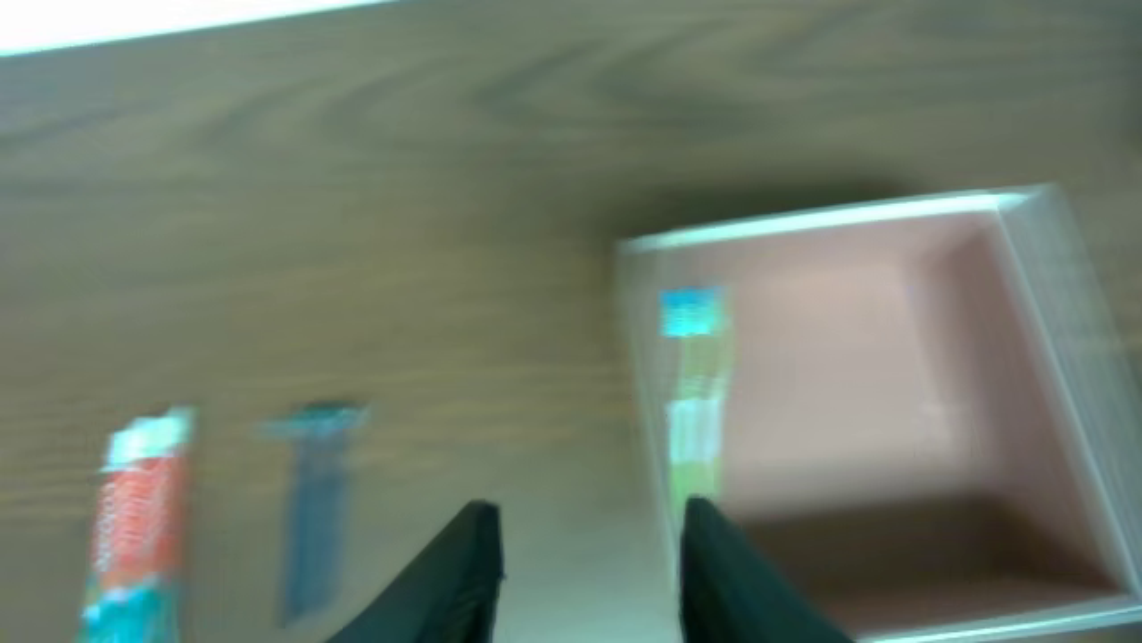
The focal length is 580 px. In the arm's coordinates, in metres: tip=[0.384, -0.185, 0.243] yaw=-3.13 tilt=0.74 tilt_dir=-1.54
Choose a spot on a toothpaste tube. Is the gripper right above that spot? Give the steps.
Toothpaste tube: at (136, 534)
Spot straight below the gripper: (581, 503)
Offset right in the picture: about -0.255 m
Offset up in the picture: about -0.020 m
Picture right, in the arm's axes = (cos(yaw), sin(yaw)) = (cos(-3.13), sin(-3.13)) = (-1.000, -0.012)
Picture up, in the arm's axes = (-sin(yaw), cos(yaw)) = (0.012, -1.000)
Move = offset right * picture right + offset up * picture up = -0.255 * (-1.000, -0.012) + (-0.020) * (0.012, -1.000) = (0.255, 0.023) m
Goal = tip + move = (0.384, -0.185) + (0.255, 0.023) = (0.639, -0.162) m
Length of the move = sqrt(0.255^2 + 0.023^2) = 0.256 m
Lined up (within 0.02 m)? 0.256 >= 0.02, so no
